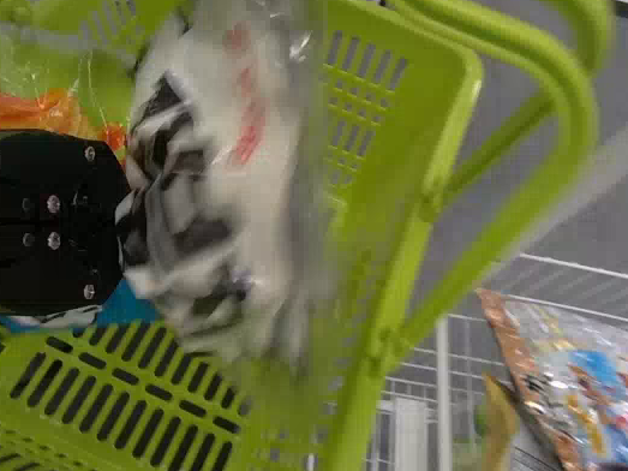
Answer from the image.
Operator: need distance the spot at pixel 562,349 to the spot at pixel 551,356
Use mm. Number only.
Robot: 12
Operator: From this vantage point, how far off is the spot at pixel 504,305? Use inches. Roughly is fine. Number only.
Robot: 17
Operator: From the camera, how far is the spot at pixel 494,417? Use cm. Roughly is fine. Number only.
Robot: 38
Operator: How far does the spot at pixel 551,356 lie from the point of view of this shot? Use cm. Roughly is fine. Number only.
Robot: 37
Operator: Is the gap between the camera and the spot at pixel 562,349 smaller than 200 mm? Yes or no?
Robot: No.
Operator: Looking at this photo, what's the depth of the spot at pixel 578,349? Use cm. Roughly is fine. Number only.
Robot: 37
